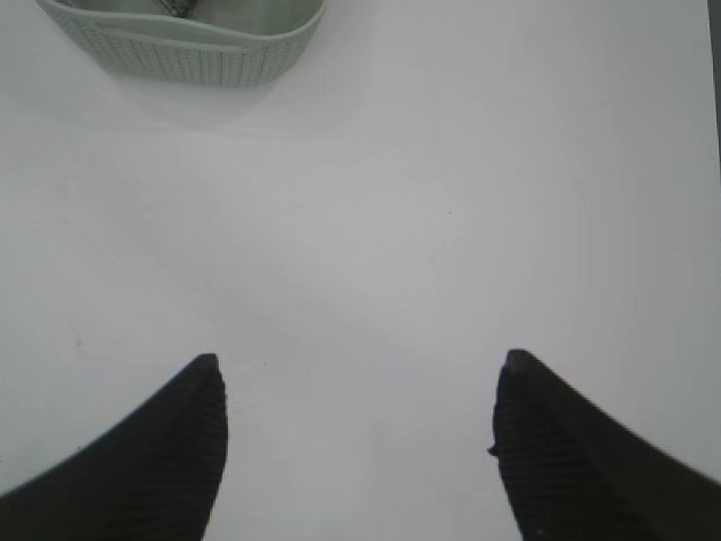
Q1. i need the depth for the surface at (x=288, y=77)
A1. ~14.4 inches

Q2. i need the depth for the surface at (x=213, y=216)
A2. ~13.6 inches

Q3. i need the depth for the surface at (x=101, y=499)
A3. ~2.8 inches

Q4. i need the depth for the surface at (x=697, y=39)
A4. ~17.8 inches

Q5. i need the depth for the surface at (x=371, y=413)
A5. ~13.9 inches

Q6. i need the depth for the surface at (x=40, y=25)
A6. ~13.2 inches

